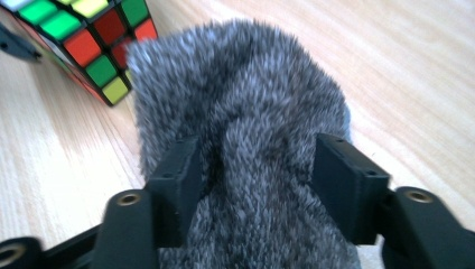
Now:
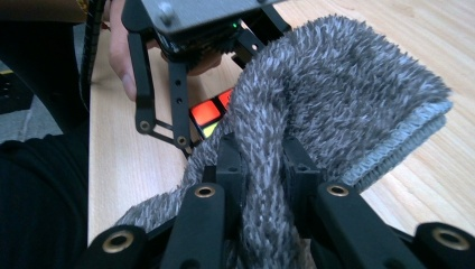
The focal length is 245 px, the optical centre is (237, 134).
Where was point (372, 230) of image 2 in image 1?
on the gripper
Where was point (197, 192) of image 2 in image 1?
on the gripper
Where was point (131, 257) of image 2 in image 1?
on the gripper
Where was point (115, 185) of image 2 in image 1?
out of view
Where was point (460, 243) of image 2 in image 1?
on the gripper
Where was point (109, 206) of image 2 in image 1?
out of view
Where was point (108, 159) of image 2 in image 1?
out of view
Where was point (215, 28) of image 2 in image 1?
out of view
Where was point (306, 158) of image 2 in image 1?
on the gripper
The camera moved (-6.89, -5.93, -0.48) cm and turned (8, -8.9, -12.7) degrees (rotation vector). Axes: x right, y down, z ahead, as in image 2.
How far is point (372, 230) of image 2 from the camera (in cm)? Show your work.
In image 1: it moves with the camera, so can't triangulate
Depth ≈ 5.3 cm
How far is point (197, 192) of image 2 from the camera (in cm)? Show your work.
In image 1: it moves with the camera, so can't triangulate
Depth ≈ 6.9 cm
